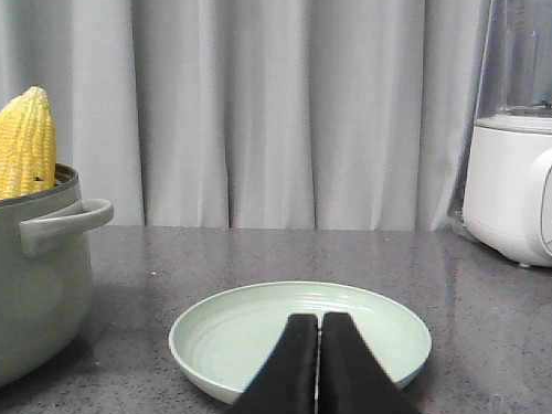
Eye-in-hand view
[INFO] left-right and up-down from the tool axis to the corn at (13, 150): left 23.1 cm / down 3.2 cm
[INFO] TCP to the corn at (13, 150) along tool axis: 30.9 cm
